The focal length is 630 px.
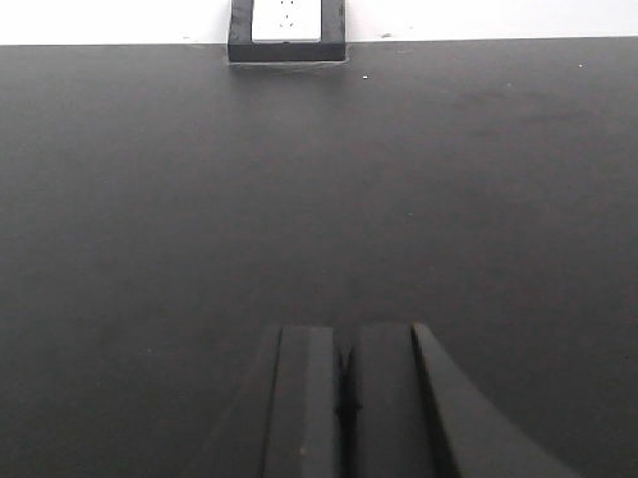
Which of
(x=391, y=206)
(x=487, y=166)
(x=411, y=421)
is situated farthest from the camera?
(x=487, y=166)

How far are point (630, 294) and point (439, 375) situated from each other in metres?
0.32

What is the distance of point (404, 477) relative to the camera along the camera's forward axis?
8.1cm

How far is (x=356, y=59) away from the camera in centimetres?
77.9

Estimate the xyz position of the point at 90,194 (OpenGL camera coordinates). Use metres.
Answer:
(-0.179, 0.035, -0.505)

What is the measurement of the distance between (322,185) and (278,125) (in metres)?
0.13

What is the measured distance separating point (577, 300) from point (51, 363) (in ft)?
0.97

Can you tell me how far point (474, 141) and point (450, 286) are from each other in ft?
0.73

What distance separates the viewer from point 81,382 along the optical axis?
33.3cm

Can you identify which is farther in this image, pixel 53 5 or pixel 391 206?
pixel 53 5

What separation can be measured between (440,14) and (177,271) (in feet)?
1.90

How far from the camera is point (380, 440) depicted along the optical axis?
8.7 cm

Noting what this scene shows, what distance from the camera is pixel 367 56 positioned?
78.8cm

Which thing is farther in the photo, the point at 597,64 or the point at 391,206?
the point at 597,64

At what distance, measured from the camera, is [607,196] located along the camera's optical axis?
472 millimetres

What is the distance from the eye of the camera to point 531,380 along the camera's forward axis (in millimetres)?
321

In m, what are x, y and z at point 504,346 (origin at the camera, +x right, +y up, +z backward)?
(0.100, -0.058, -0.341)

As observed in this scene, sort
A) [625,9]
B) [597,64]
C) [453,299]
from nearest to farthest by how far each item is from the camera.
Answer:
[453,299] < [597,64] < [625,9]

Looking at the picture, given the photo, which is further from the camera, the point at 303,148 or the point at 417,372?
the point at 303,148

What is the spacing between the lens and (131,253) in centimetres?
43.1

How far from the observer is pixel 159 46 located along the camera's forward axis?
2.799ft

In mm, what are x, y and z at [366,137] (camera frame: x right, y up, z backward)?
(44, 94, -578)

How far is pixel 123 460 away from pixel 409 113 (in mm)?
439
